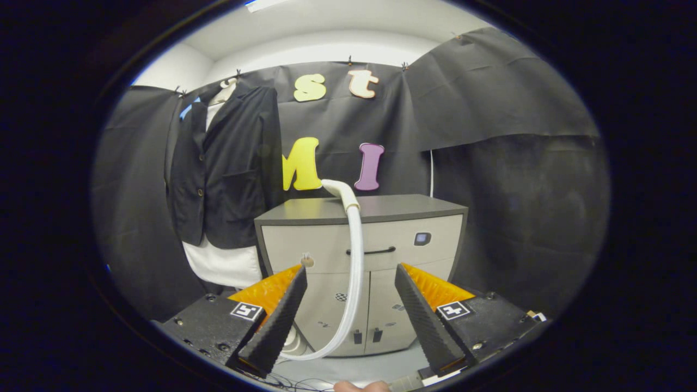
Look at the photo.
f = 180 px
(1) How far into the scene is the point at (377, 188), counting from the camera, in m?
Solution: approx. 1.026 metres
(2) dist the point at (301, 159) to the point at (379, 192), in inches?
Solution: approx. 19.1 inches
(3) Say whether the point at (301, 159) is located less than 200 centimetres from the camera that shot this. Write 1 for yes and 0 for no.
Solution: 1
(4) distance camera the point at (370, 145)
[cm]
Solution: approx. 92.6 centimetres
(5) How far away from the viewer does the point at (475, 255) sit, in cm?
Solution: approx. 68.1 centimetres
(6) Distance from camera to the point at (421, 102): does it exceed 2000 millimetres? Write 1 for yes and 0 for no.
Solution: 0
